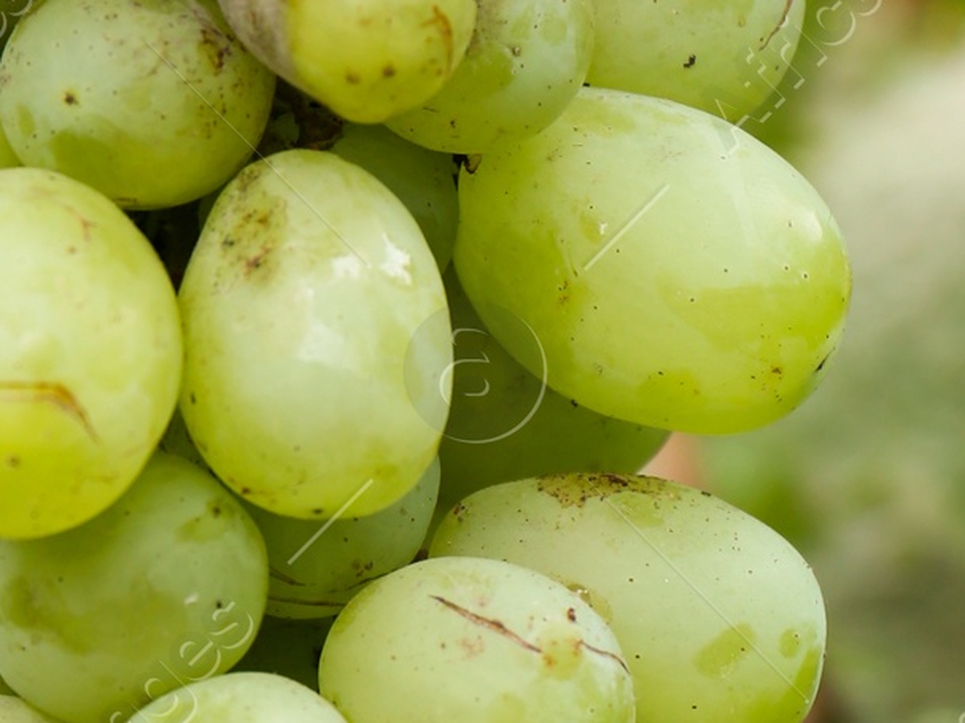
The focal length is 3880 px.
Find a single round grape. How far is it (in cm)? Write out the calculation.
Pixel: (657, 266)
Opposite edges: (469, 178), (832, 345)
Apparent size = √((832 - 469)² + (345 - 178)²) = 400 px
True size ≈ 2.5 cm
Distance from the camera = focal length · true size / apparent size = 3880 · 2.5 / 400 = 24.2 cm
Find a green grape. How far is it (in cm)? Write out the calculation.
Pixel: (668, 606)
Opposite edges: (507, 479), (805, 712)
Apparent size = √((805 - 507)² + (712 - 479)²) = 378 px
True size ≈ 2.4 cm
Distance from the camera = focal length · true size / apparent size = 3880 · 2.4 / 378 = 24.6 cm
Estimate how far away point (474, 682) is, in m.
0.23
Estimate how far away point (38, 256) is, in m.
0.23
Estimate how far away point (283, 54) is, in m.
0.23
